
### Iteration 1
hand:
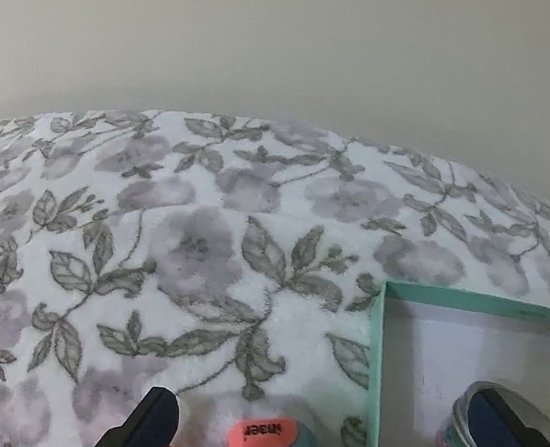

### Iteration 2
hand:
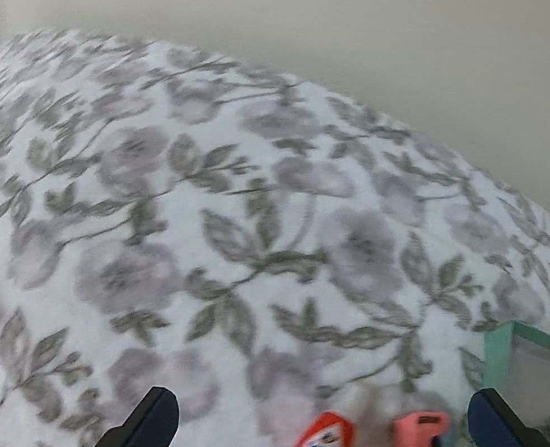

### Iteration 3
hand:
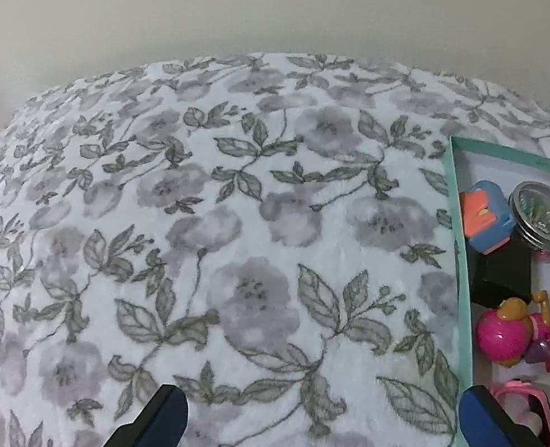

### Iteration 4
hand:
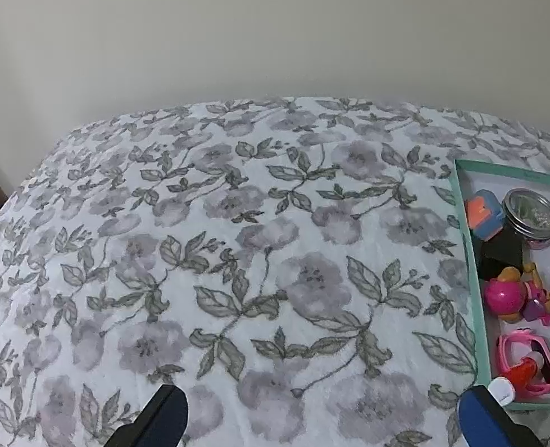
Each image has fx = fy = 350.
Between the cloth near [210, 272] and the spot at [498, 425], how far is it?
The vector from the spot at [498, 425] to the cloth near [210, 272] has a length of 31.0 cm.
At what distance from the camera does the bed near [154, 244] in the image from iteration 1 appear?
The scene depth at the bed near [154, 244] in the image from iteration 1 is 23.4 cm.
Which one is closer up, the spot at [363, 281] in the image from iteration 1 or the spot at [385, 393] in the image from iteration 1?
Weighing the spot at [363, 281] in the image from iteration 1 against the spot at [385, 393] in the image from iteration 1 for camera distance, the nearer is the spot at [385, 393] in the image from iteration 1.
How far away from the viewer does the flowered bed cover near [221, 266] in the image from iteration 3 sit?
Seen from the camera, the flowered bed cover near [221, 266] in the image from iteration 3 lies at a depth of 26.9 cm.
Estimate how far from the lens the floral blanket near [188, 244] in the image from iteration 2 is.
By my estimate, the floral blanket near [188, 244] in the image from iteration 2 is 23.5 cm from the camera.
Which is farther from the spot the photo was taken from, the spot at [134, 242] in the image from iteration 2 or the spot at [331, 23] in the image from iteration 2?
Looking at the spot at [134, 242] in the image from iteration 2 and the spot at [331, 23] in the image from iteration 2, the one further back is the spot at [331, 23] in the image from iteration 2.
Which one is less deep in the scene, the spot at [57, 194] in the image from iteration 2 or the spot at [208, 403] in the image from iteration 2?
Weighing the spot at [57, 194] in the image from iteration 2 against the spot at [208, 403] in the image from iteration 2 for camera distance, the nearer is the spot at [208, 403] in the image from iteration 2.
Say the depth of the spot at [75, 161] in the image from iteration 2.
The estimated depth of the spot at [75, 161] in the image from iteration 2 from the camera is 26.9 cm.
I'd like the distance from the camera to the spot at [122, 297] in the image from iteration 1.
The picture puts the spot at [122, 297] in the image from iteration 1 at a depth of 20.3 cm.
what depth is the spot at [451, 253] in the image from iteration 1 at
The scene depth at the spot at [451, 253] in the image from iteration 1 is 24.1 cm.
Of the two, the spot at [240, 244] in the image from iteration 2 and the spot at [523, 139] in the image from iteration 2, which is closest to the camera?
Measured from the camera, the closer of the spot at [240, 244] in the image from iteration 2 and the spot at [523, 139] in the image from iteration 2 is the spot at [240, 244] in the image from iteration 2.
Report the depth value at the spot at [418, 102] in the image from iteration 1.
By my estimate, the spot at [418, 102] in the image from iteration 1 is 32.5 cm from the camera.
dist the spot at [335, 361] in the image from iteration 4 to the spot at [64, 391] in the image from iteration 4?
Measured in 3D, the distance from the spot at [335, 361] in the image from iteration 4 to the spot at [64, 391] in the image from iteration 4 is 27.7 cm.
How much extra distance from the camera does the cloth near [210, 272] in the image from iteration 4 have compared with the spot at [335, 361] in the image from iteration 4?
The additional distance from the camera to the cloth near [210, 272] in the image from iteration 4, beyond the spot at [335, 361] in the image from iteration 4, is 9.0 cm.
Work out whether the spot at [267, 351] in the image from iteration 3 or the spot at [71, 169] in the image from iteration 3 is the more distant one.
Checking the spot at [267, 351] in the image from iteration 3 against the spot at [71, 169] in the image from iteration 3, the farther from the camera turns out to be the spot at [71, 169] in the image from iteration 3.
